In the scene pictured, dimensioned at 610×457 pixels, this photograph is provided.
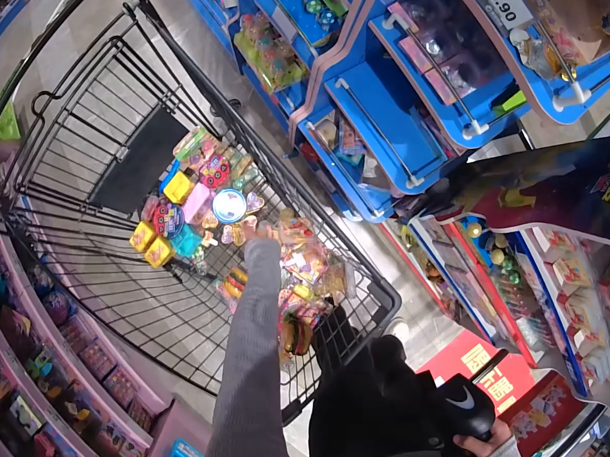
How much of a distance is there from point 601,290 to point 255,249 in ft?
2.300

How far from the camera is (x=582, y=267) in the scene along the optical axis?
1.242 feet

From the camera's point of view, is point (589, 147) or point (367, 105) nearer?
point (589, 147)

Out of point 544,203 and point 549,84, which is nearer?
point 549,84

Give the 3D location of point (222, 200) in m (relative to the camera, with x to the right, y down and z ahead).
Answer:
(-0.218, -0.074, 0.810)

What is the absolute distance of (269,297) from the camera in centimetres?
53.4

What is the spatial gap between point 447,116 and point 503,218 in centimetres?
20.2

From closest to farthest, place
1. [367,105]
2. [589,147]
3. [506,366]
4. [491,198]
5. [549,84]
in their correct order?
1. [549,84]
2. [589,147]
3. [491,198]
4. [367,105]
5. [506,366]

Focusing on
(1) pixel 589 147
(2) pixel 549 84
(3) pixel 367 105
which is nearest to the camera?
(2) pixel 549 84

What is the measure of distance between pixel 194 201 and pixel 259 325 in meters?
0.453

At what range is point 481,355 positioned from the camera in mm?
1372

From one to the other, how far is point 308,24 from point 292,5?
0.067 metres

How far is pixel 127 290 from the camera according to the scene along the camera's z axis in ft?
1.911

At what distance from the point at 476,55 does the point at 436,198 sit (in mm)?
456

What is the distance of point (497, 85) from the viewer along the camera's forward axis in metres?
0.409

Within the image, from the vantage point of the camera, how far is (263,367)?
0.368 meters

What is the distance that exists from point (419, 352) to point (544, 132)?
1.322 meters

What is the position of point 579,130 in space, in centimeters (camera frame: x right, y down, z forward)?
(146.8, -58.5, 117.6)

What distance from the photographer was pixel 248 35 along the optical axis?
2.419 ft

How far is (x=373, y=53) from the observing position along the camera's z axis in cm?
57.8

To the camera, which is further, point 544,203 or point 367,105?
point 367,105

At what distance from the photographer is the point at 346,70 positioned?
61.8cm

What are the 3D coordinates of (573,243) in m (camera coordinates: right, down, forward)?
(0.428, 0.019, 0.369)
